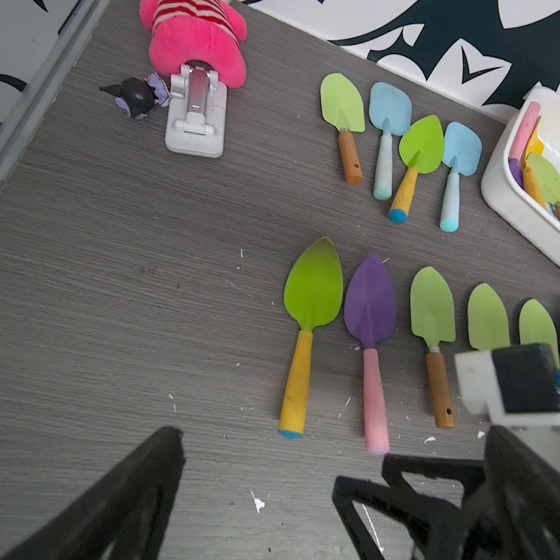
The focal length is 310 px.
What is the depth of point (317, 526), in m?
0.317
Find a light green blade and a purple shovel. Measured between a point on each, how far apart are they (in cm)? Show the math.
Light green blade: pixel (312, 296), depth ≈ 37.7 cm
Purple shovel: pixel (371, 308), depth ≈ 39.4 cm
Gap across the image ≈ 7.5 cm
Depth gap = 39.4 - 37.7 = 1.7 cm
Distance = √(gap across the image² + depth gap²) = √(7.5² + 1.7²) = 7.7 cm
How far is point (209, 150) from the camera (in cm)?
38.5
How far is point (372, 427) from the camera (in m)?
0.333
